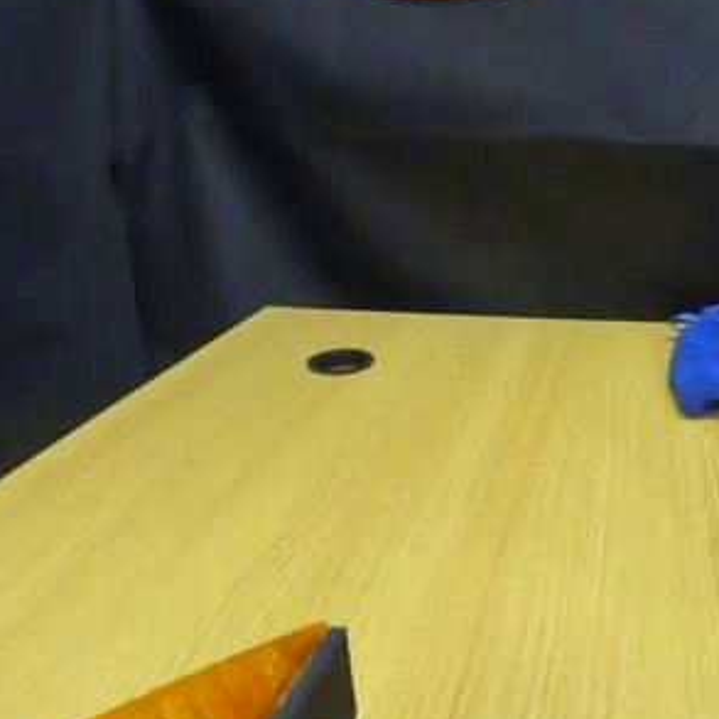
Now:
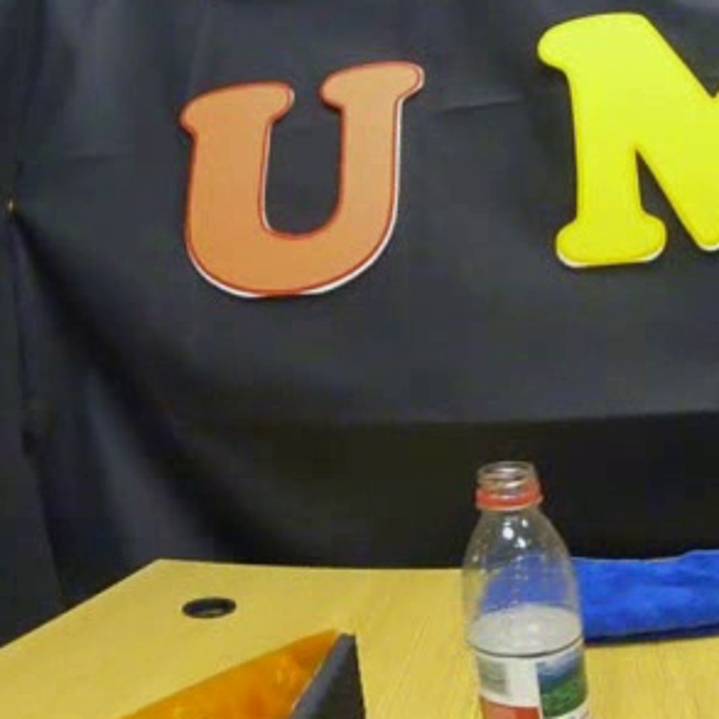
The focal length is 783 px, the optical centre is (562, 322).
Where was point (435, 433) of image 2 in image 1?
[622, 154]
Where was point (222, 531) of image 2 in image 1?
[352, 269]
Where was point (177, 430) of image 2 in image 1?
[303, 159]
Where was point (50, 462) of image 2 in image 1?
[143, 203]
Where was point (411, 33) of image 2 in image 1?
out of view
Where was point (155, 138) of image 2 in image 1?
out of view
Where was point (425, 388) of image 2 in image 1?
[616, 114]
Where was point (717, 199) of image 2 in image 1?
out of view
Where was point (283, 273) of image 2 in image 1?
out of view
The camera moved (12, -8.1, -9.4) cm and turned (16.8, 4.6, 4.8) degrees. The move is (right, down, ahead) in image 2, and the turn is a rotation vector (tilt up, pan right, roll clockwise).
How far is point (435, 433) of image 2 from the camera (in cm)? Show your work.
Same point in image 1: (622, 154)
Lens distortion: too large to triangulate
Depth ~ 76.9 cm
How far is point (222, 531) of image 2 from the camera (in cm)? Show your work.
Same point in image 1: (352, 269)
Lens distortion: too large to triangulate
Depth ~ 80.5 cm
